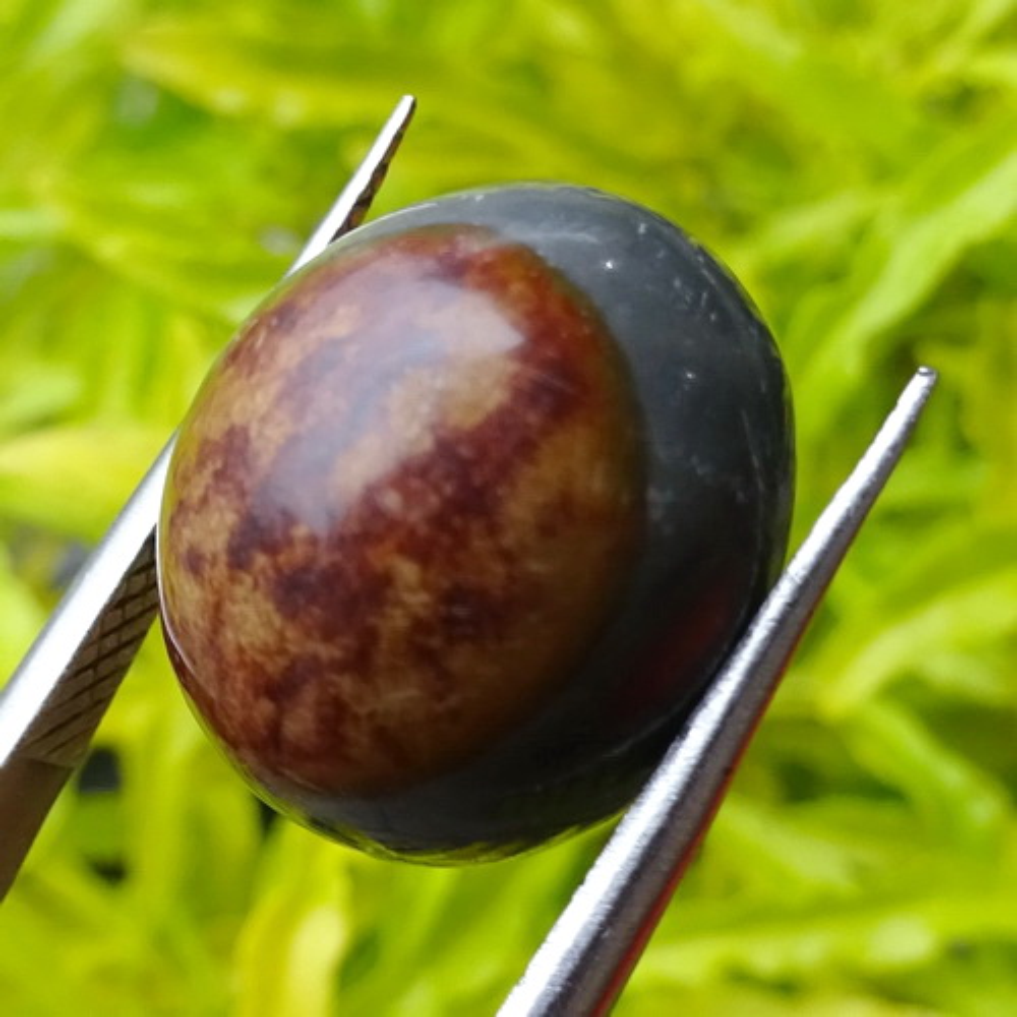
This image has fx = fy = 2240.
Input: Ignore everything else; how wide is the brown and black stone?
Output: 1.7 cm.
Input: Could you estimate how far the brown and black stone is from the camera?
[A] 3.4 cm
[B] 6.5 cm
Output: [B] 6.5 cm
